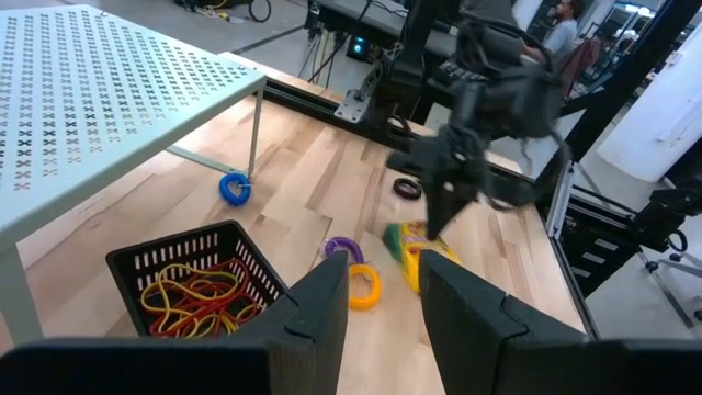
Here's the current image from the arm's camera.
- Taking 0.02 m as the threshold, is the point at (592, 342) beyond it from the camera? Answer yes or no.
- yes
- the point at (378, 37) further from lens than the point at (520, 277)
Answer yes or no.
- yes
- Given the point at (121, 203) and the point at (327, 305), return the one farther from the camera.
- the point at (121, 203)
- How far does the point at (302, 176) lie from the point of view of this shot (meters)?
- 0.551 m
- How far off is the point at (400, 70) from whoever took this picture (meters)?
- 0.626 m
